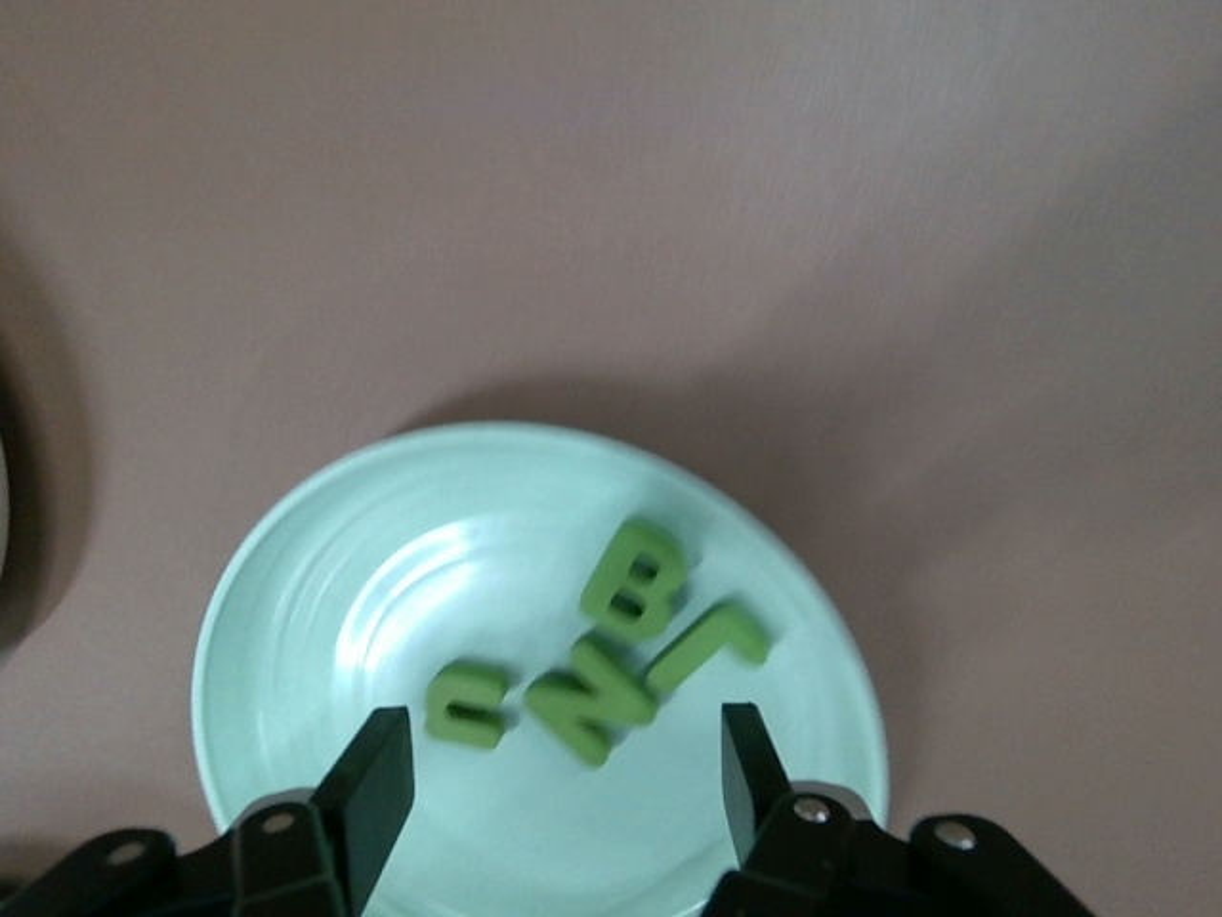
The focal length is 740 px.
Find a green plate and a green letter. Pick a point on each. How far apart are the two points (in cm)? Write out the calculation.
Green plate: pixel (499, 507), depth ≈ 22.2 cm
Green letter: pixel (634, 583), depth ≈ 21.6 cm
Difference in the image plane ≈ 4.6 cm
Depth difference = 22.2 - 21.6 = 0.6 cm
Total distance = √(difference in the image plane² + depth difference²) = √(4.6² + 0.6²) = 4.6 cm
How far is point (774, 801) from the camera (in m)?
0.115
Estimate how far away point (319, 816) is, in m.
0.112
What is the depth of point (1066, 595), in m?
0.210
